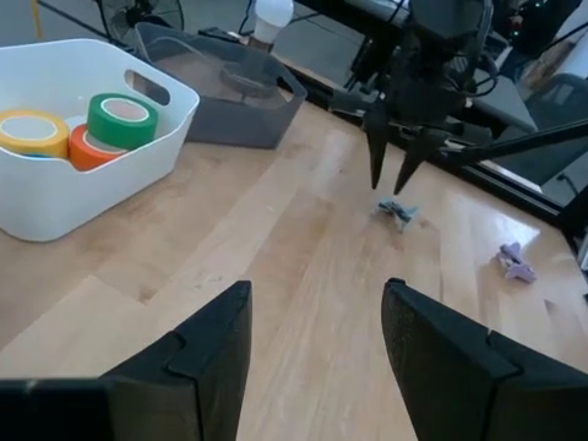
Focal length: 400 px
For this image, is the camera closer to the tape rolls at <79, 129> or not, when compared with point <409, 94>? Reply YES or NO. YES
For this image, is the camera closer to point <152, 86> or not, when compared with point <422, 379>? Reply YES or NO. NO
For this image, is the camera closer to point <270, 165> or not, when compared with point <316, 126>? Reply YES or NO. YES
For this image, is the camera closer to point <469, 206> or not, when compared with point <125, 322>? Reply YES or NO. NO
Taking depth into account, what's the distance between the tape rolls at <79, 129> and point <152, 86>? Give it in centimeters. 8.2cm
